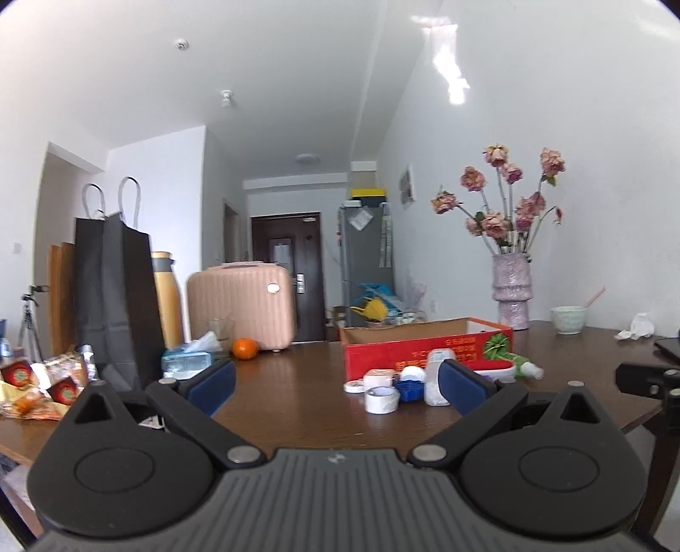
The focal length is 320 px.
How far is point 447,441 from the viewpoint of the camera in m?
0.064

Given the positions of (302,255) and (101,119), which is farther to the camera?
(302,255)

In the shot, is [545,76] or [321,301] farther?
[321,301]

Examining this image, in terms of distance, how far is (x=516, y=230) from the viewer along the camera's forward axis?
0.873 metres

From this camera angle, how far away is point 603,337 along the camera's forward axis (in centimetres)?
58.2

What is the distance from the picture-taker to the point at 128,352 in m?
0.443

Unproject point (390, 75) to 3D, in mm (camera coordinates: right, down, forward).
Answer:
(431, -1714, 2185)

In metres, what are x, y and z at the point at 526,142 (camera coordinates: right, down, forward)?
(0.721, -0.542, 0.977)

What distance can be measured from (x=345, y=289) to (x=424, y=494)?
11.441 ft

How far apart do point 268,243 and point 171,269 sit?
435.9cm

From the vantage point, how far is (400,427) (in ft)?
1.128

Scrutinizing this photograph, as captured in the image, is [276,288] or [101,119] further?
[101,119]

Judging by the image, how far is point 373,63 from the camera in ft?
6.639

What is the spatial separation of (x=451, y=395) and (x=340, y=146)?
410.4cm

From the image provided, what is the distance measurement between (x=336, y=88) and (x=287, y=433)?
114.17 inches

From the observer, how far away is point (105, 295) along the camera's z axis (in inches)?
17.62

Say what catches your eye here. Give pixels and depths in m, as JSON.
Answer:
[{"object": "red cardboard box", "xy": [419, 346], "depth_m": 0.534}, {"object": "blue cap", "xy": [409, 391], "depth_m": 0.418}, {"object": "black paper bag", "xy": [113, 293], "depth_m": 0.447}, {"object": "white tape roll", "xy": [381, 399], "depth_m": 0.395}]

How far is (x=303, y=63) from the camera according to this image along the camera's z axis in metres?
2.089
